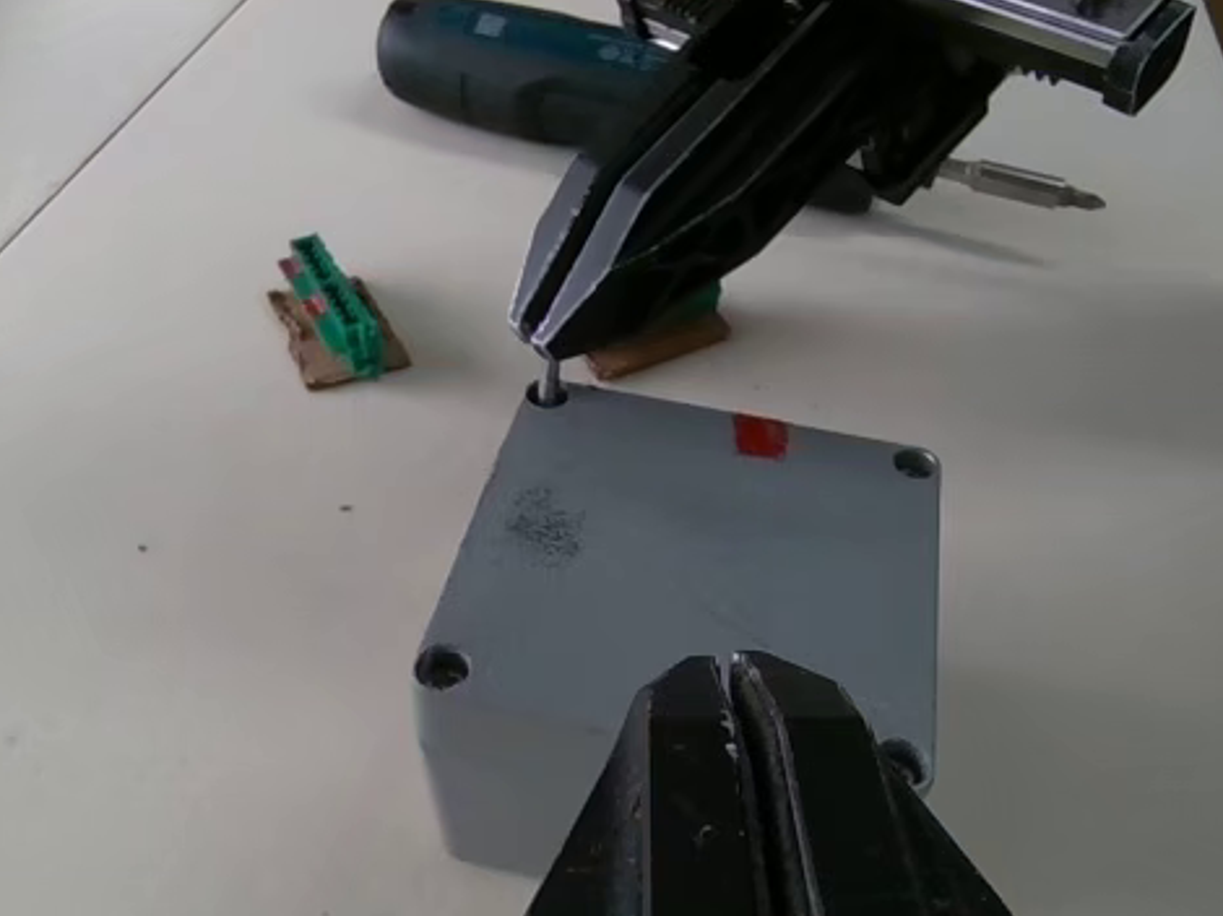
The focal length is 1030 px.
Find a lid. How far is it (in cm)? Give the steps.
Pixel: (706, 550)
Edge pixels: (467, 537), (936, 620)
Size in the image = √((936 - 467)² + (620 - 537)²) = 476 px
Real size ≈ 7.7 cm
Distance from the camera = focal length · real size / size in the image = 1030 · 7.7 / 476 = 16.7 cm
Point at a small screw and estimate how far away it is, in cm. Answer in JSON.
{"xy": [547, 383], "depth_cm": 18.4}
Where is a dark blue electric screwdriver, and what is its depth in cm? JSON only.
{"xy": [513, 40], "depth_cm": 32.5}
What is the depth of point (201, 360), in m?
0.271
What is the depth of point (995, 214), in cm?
34.4
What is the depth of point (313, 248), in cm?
27.8
